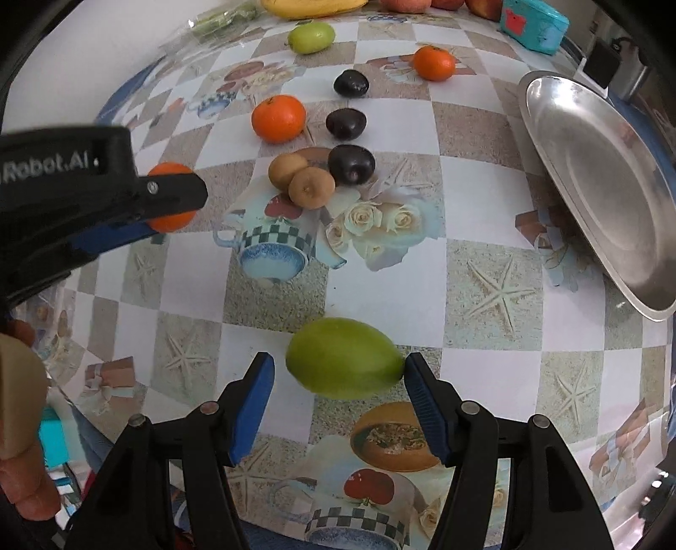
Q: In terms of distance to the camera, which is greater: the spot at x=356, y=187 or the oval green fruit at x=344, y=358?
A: I'd go with the spot at x=356, y=187.
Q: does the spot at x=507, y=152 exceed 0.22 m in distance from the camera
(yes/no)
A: No
